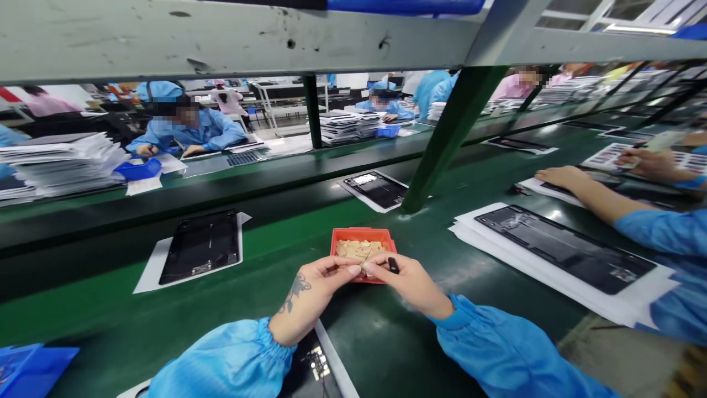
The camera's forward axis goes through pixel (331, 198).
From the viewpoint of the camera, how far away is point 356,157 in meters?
1.152

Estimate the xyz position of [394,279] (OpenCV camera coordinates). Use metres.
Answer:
(0.086, 0.147, 0.238)

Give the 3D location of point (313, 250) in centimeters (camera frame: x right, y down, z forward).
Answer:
(-4.3, 16.8, 42.3)

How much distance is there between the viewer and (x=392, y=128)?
113.0cm

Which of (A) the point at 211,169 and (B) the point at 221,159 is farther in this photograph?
(B) the point at 221,159

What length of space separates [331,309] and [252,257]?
0.231m

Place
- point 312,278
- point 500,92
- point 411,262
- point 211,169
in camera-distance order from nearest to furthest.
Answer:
point 312,278, point 411,262, point 211,169, point 500,92

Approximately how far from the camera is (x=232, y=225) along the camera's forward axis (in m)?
0.516

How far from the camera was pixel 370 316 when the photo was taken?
297 millimetres

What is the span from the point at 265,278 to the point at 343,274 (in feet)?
0.742

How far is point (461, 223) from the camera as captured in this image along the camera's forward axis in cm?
45.1

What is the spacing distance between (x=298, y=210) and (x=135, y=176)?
0.800 metres

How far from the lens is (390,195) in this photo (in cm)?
60.5

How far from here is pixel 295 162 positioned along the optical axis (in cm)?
102.2

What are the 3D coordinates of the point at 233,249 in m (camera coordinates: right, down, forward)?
(-0.250, 0.175, 0.447)

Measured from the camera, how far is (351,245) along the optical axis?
0.418 meters

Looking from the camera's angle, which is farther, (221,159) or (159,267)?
(221,159)

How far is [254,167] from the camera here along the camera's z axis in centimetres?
96.0

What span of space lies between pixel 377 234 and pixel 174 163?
3.798 feet

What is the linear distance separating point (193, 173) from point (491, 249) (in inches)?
45.53

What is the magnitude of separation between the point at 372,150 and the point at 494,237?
0.937 m

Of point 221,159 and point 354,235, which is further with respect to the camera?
point 221,159

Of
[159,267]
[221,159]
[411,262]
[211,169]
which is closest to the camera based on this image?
[411,262]
